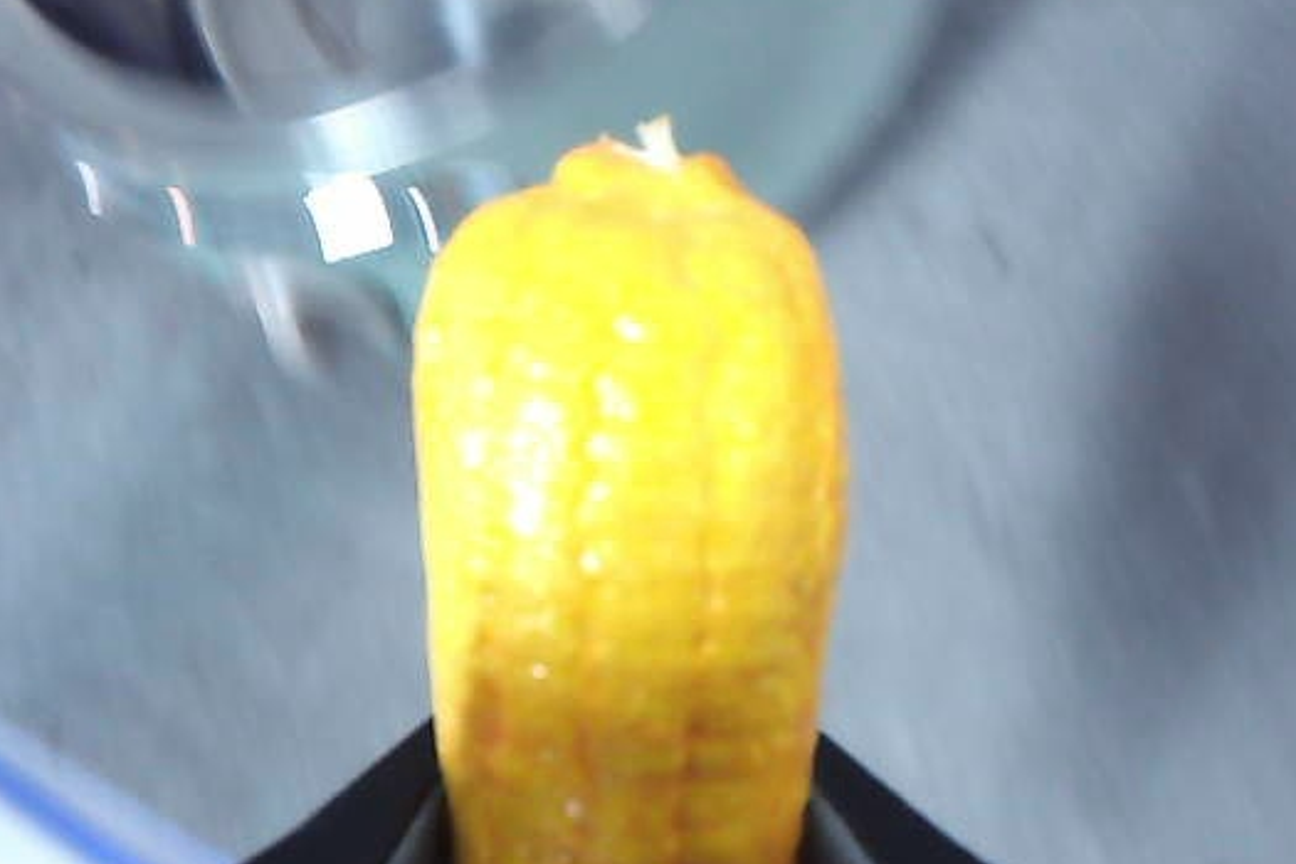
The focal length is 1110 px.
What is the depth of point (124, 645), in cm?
37.3
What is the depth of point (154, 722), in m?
0.37
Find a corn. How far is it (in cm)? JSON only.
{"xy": [630, 645], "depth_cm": 9.0}
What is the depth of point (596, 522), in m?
0.09
